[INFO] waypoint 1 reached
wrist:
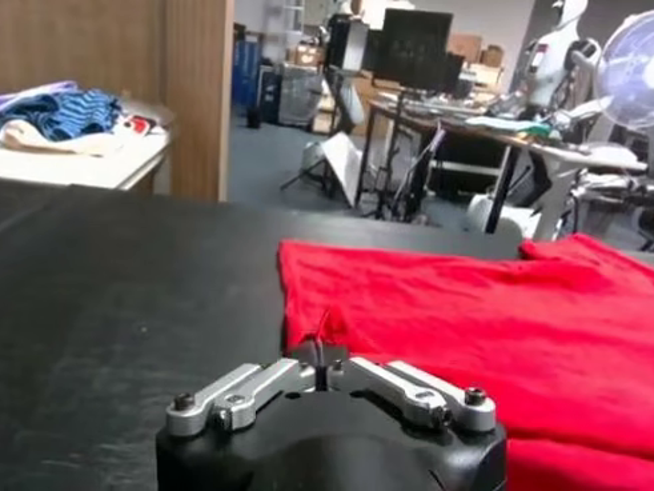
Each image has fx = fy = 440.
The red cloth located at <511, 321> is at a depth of 38.6 centimetres.
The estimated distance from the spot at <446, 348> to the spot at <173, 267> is 24.5 centimetres.
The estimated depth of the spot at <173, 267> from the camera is 39.4 centimetres.
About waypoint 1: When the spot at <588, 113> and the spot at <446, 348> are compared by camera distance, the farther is the spot at <588, 113>.
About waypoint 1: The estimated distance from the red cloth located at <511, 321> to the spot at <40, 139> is 71.4 centimetres.
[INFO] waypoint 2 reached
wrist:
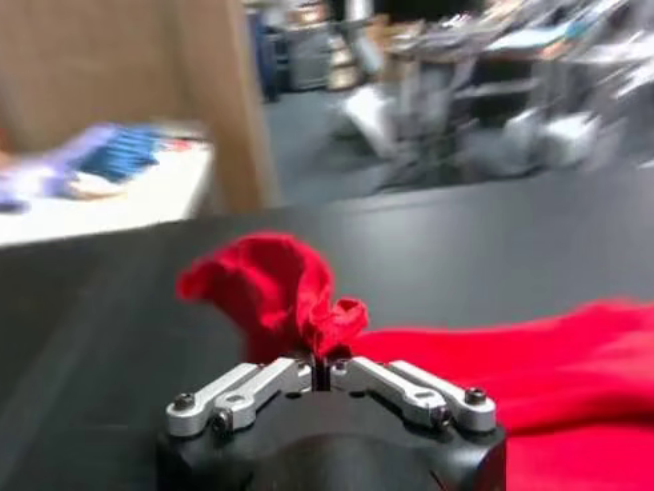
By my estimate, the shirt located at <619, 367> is 28.8 centimetres from the camera.
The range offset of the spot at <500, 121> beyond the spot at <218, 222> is 312.3 centimetres.
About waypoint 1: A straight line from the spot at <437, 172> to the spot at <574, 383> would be 374.5 centimetres long.
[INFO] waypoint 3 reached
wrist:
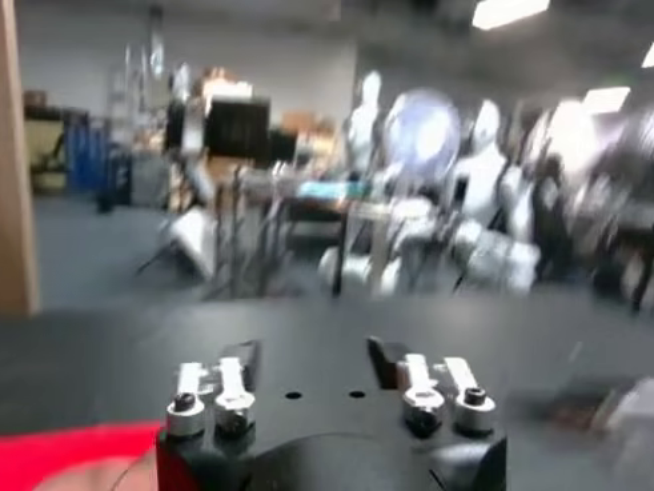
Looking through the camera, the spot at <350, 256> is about 323.1 centimetres away.
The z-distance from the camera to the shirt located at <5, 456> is 30.4 centimetres.
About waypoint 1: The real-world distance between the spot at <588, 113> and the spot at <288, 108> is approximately 419.3 centimetres.
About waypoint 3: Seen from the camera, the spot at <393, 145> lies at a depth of 177.2 centimetres.
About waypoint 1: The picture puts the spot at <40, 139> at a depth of 66.4 centimetres.
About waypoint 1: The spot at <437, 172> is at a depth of 390.1 centimetres.
